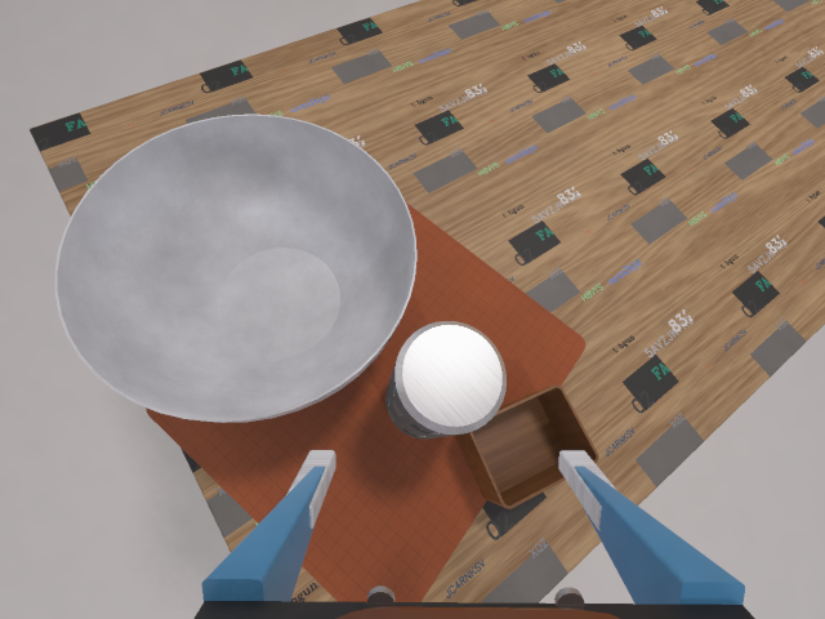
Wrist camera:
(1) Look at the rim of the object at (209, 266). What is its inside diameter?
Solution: 22 cm
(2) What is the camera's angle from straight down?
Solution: 21°
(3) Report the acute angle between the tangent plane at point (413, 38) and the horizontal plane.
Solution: 0°
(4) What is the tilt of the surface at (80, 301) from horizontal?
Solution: 84°
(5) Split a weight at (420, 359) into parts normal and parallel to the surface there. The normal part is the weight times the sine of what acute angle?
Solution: 90°
